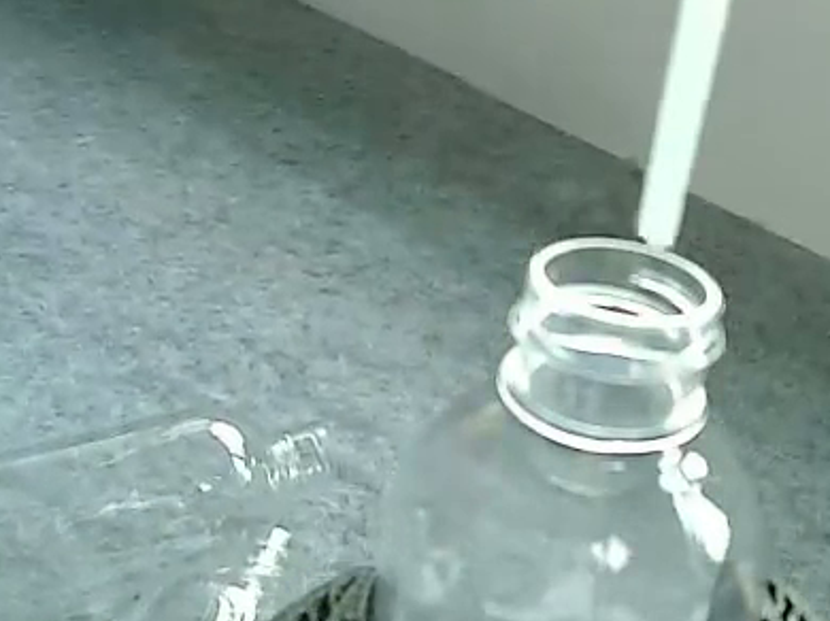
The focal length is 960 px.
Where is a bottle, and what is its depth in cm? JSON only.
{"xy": [571, 522], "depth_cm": 10.1}
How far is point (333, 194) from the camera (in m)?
0.418
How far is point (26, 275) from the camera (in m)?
0.330
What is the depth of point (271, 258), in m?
0.370
